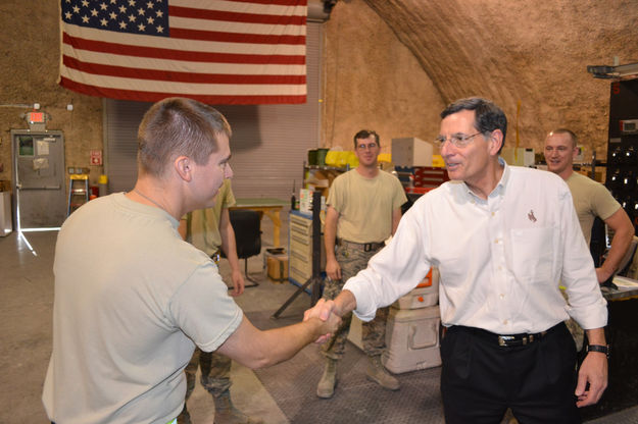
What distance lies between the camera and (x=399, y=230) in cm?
191

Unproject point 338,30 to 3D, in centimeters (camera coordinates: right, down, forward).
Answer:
(50, -473, 1198)

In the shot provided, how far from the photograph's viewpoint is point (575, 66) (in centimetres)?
835

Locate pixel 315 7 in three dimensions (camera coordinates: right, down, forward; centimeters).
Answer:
(-7, -479, 1080)

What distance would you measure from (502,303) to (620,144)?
5853mm

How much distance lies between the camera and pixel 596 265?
2.87 metres

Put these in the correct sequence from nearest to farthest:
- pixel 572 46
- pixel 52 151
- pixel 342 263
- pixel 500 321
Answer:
pixel 500 321 < pixel 342 263 < pixel 572 46 < pixel 52 151

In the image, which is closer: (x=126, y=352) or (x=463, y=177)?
(x=126, y=352)

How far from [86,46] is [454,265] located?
8832 millimetres

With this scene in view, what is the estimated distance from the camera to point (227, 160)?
1350 mm

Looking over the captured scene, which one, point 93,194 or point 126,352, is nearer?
point 126,352

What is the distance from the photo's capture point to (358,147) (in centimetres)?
382

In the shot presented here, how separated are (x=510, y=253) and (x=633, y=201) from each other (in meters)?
5.45

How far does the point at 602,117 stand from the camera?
828 centimetres

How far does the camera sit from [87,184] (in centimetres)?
1032

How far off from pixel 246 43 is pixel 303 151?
3.50 metres

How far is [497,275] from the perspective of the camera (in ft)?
5.57

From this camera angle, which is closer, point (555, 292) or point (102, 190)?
point (555, 292)

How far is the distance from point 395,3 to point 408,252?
10774 mm

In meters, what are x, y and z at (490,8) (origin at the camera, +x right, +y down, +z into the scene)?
(3.35, -3.98, 9.03)

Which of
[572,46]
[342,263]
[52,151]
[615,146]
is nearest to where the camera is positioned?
[342,263]

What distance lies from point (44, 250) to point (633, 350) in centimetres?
866

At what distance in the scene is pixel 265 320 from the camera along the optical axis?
4801 millimetres
